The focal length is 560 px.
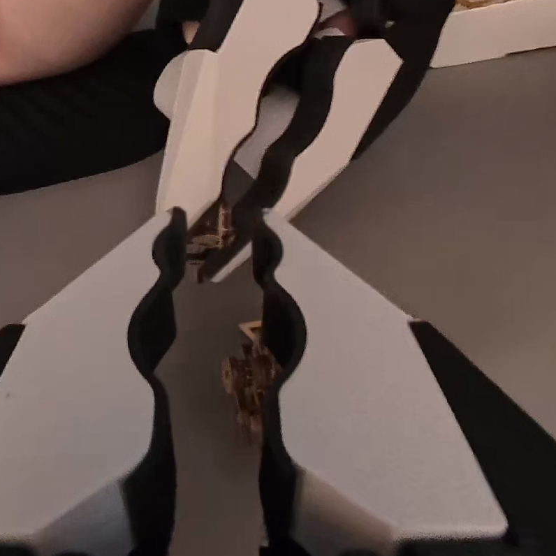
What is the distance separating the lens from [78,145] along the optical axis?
1.178 ft

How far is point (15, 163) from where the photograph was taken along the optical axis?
36.9 cm

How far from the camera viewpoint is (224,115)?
6.56 inches

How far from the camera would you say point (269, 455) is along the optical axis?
0.274 ft

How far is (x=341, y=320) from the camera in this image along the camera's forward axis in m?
0.097

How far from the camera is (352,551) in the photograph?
0.207ft

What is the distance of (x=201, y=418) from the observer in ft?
0.848

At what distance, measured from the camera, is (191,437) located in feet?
0.836

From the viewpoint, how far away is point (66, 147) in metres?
0.362
